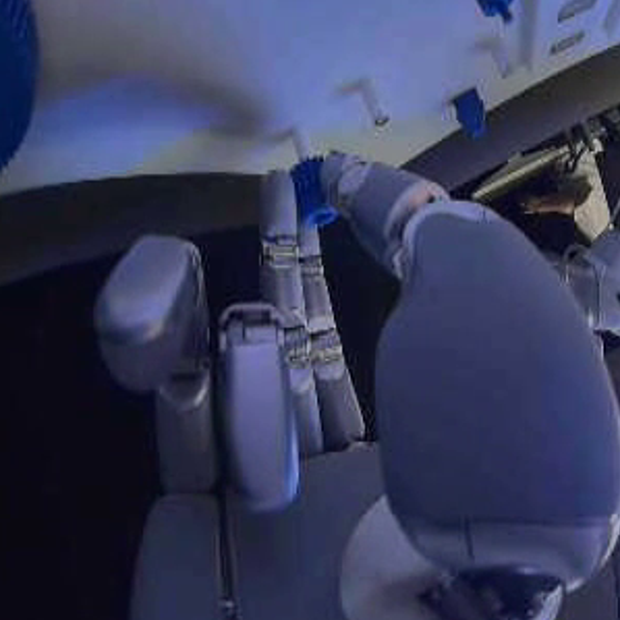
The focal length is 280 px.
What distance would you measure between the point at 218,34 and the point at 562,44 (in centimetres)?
19.0

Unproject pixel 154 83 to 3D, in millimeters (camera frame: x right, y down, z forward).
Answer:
(-53, -56, 73)

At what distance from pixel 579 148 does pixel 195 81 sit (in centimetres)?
157.7

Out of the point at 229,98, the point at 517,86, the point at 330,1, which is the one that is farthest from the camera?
the point at 517,86

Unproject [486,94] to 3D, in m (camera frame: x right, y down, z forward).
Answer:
(0.128, -0.132, 0.156)

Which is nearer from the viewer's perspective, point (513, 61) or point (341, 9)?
point (341, 9)

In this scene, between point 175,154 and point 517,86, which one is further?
point 517,86

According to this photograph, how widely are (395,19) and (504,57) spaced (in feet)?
0.270

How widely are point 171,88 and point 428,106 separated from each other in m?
0.156

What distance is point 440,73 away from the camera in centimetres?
12.2

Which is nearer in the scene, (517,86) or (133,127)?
(133,127)

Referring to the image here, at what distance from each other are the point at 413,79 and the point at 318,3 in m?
0.080

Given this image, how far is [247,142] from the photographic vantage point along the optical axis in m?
0.128

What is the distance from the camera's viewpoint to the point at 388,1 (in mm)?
71

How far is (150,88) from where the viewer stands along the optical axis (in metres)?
0.073

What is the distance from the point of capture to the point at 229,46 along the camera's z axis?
7.3cm

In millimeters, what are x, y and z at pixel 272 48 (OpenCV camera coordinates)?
(-16, -71, 80)

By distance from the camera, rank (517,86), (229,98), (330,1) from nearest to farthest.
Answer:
(330,1) → (229,98) → (517,86)

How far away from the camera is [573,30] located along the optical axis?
0.076 metres

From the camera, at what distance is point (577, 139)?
2.575ft

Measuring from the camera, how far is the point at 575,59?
0.114 metres

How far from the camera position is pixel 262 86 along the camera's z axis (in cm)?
9.6

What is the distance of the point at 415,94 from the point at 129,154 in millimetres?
151
